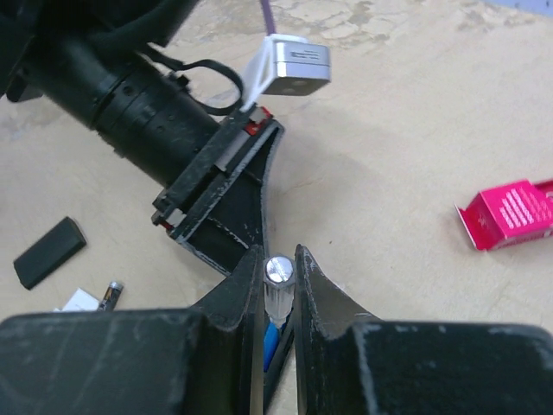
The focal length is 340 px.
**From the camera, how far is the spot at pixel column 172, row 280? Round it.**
11 in

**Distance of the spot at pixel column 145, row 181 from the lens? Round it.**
13 in

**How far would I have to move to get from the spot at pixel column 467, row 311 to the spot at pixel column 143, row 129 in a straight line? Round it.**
9 in

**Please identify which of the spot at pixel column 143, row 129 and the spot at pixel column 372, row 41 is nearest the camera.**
the spot at pixel column 143, row 129

